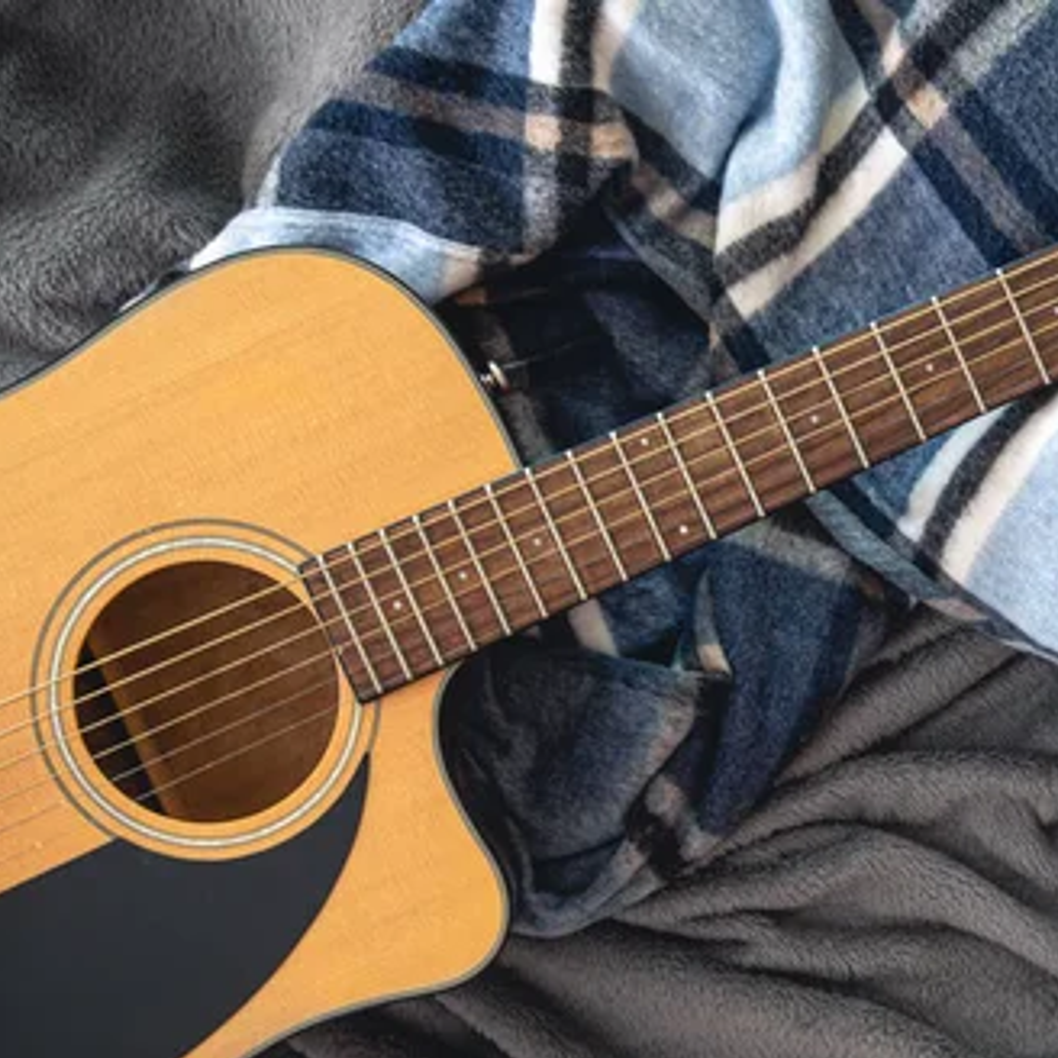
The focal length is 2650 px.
What depth does the camera see the sound hole at?
[1] 1015mm [2] 610mm
[1]

Can you tell how far the black pickguard is from the camera?
[1] 3665mm [2] 500mm [3] 1887mm [4] 972mm
[4]

Give me the range from the camera to point (617, 356).
[1] 1091mm [2] 1854mm
[1]

